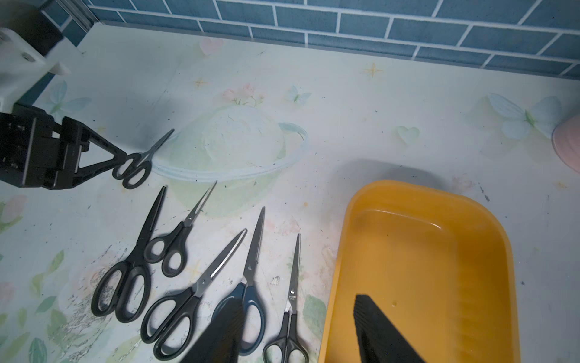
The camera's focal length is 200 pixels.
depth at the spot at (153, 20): 488 mm
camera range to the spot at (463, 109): 344 mm
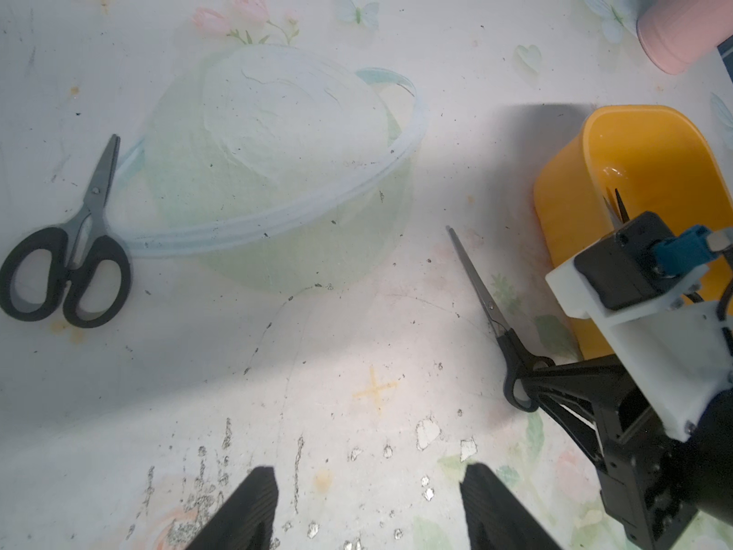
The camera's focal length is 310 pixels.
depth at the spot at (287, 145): 237 mm
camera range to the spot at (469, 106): 301 mm
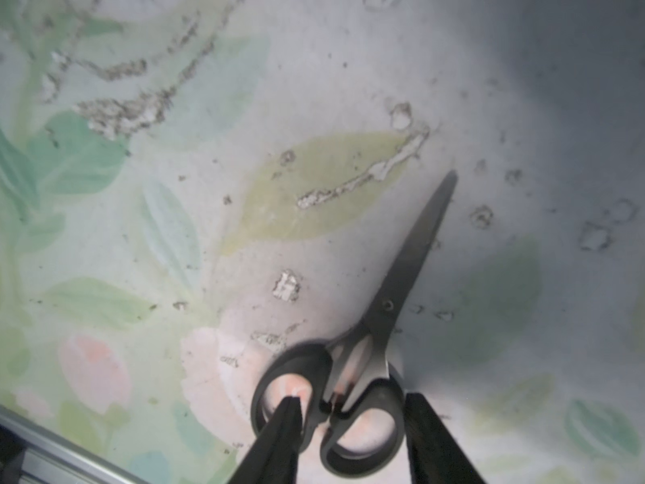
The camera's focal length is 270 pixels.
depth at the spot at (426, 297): 85 mm
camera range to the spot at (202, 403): 121 mm
